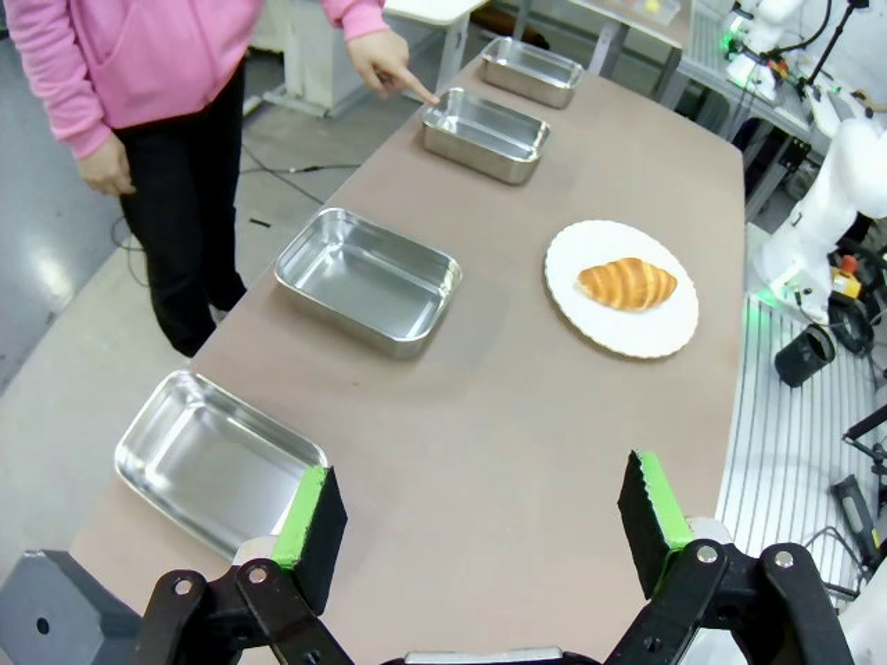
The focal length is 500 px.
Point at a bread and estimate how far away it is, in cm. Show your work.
Pixel: (627, 284)
Edge pixels: (627, 258), (627, 311)
Size in the image = 311 − 258 = 53 px
True size ≈ 6.8 cm
Depth = focal length × true size ÷ size in the image = 500 × 6.8 ÷ 53 = 64.2 cm
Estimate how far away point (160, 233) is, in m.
0.91
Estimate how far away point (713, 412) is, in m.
0.57
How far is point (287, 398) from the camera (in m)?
0.50
